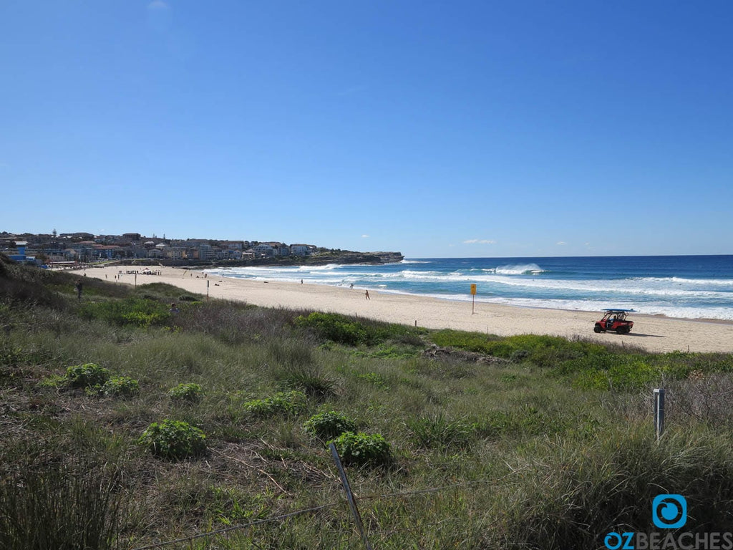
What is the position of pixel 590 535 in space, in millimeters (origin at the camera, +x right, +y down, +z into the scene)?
(1441, 1677, 2932)

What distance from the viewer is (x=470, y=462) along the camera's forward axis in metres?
4.16

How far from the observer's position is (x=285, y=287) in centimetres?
6069

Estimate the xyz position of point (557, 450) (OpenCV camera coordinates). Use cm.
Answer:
(150, 138, 358)

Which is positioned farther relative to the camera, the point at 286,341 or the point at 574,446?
the point at 286,341

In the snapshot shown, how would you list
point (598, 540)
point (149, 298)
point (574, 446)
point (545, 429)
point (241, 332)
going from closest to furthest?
point (598, 540) → point (574, 446) → point (545, 429) → point (241, 332) → point (149, 298)

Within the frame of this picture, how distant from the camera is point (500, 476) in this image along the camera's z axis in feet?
11.8

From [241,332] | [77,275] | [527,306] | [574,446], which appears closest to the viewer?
[574,446]

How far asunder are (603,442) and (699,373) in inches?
292

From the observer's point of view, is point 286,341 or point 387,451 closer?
point 387,451

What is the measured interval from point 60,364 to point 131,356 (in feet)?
3.34

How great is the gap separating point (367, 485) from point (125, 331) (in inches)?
348

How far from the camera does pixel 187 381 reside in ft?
21.2

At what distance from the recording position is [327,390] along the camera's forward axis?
670 cm

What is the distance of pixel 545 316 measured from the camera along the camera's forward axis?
108 ft

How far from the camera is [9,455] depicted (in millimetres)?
3330

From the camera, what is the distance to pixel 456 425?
5.19m

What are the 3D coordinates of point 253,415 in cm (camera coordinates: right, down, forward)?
(-131, 162, 528)

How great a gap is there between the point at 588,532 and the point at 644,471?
25.9 inches

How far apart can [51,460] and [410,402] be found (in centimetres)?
432

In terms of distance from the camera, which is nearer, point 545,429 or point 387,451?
point 387,451

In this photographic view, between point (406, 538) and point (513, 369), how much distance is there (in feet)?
33.2

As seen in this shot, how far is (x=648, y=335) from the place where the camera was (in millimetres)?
24641
